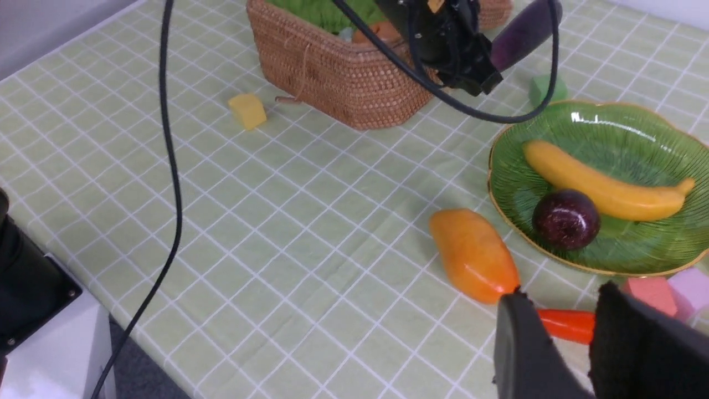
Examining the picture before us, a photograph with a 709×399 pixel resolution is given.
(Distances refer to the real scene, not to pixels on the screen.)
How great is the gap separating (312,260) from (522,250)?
231 mm

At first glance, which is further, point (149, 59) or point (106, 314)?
point (149, 59)

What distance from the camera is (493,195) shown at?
56.1 centimetres

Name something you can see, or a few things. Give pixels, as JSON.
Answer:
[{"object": "green block", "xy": [542, 88]}]

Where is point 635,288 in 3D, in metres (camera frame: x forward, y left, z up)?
(0.470, -0.251, -0.075)

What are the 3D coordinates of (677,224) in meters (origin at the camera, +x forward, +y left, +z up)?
(0.544, -0.336, -0.017)

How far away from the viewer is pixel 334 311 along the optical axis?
523 mm

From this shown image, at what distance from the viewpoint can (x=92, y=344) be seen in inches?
21.43

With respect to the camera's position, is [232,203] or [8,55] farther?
[8,55]

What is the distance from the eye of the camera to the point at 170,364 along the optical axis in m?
0.506

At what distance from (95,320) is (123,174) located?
0.209 m

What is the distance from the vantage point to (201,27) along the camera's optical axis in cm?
88.7

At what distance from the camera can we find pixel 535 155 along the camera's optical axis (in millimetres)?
586

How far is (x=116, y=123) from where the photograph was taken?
745mm

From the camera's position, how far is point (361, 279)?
1.786 ft

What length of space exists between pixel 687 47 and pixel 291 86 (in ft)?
1.905

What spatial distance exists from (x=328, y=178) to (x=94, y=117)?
0.390 m

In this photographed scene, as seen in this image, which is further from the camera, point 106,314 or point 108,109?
point 108,109
